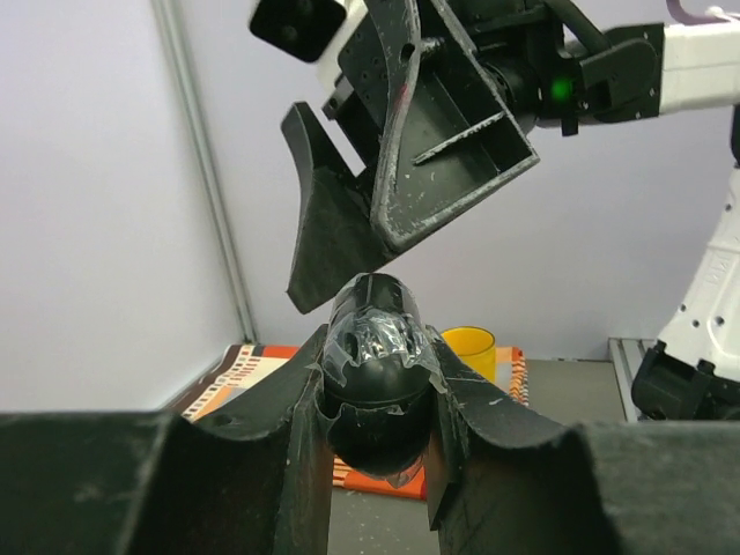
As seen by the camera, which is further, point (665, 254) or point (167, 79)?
point (167, 79)

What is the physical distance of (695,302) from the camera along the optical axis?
0.419 meters

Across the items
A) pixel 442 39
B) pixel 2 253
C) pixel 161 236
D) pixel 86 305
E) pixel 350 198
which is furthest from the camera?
pixel 161 236

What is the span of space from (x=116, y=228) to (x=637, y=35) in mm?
742

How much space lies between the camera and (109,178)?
71.7 centimetres

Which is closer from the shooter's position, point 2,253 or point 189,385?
point 2,253

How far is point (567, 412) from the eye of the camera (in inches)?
24.06

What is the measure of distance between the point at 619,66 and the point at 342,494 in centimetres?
49.7

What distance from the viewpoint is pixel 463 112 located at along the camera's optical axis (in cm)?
18.7

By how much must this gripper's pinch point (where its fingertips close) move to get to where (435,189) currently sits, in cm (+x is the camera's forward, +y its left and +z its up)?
(1.3, -2.0, 5.1)

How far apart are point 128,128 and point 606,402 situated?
0.857 m

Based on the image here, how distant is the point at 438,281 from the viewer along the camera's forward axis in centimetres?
83.4

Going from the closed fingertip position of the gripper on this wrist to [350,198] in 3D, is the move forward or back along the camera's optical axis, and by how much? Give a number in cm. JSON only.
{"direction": "forward", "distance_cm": 8.3}

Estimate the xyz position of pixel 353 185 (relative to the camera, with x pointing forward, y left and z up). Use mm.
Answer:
(238, 12, 49)

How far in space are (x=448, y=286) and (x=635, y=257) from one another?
1.011 ft

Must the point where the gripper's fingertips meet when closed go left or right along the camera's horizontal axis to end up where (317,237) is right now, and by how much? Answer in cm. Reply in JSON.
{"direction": "left", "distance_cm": 2.8}

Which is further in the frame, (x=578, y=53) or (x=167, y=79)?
(x=167, y=79)

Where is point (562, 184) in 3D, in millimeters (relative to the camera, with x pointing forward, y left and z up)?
(710, -294, 148)

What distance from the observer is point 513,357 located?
2.377ft

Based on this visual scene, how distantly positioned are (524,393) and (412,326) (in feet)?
2.010

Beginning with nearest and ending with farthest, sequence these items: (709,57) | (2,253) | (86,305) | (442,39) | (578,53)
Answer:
1. (442,39)
2. (578,53)
3. (709,57)
4. (2,253)
5. (86,305)

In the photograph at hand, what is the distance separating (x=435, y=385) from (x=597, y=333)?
0.773 metres

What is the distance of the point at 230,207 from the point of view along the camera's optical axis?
36.73 inches

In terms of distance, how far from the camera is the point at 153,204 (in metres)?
0.798

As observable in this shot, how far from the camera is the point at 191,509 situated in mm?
38

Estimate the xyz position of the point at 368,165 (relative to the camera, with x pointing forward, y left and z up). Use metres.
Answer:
(0.241, 0.004, 0.060)

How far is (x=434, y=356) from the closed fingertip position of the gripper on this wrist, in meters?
0.043
